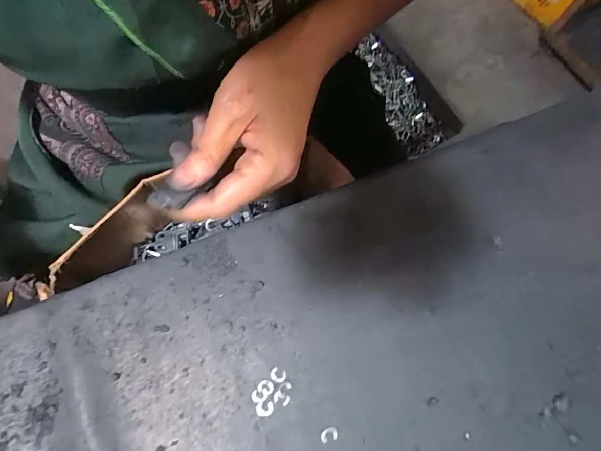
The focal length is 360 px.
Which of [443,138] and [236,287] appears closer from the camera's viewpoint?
[236,287]

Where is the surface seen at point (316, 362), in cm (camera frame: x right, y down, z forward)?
(0.7, 7.4, 20.6)

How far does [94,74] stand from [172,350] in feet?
0.572

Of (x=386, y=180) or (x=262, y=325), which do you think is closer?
(x=262, y=325)

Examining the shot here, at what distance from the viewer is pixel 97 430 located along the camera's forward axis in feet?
0.602

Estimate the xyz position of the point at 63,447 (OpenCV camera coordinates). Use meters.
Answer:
(-0.122, 0.113, 0.182)

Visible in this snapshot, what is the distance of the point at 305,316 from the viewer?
213 mm

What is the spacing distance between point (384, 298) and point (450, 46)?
127.5 cm

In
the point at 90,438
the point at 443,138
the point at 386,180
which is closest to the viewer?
the point at 90,438

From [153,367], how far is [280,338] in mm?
71

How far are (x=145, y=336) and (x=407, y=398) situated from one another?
14.5 cm

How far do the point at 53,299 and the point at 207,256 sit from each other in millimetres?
95

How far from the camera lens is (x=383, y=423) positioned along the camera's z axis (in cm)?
20.1

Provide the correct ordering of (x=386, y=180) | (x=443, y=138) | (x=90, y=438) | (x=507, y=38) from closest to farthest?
(x=90, y=438)
(x=386, y=180)
(x=443, y=138)
(x=507, y=38)

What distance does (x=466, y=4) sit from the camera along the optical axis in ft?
4.006

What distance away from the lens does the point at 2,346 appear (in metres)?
0.194

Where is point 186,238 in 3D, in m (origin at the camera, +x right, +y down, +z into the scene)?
(-0.132, 0.014, 0.405)

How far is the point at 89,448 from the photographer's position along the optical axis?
18.1 cm

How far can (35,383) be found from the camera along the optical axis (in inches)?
7.44

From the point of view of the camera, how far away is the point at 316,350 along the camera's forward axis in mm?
208

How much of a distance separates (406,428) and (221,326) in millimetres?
109

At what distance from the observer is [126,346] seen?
19.8 cm

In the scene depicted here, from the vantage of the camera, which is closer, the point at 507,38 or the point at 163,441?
the point at 163,441
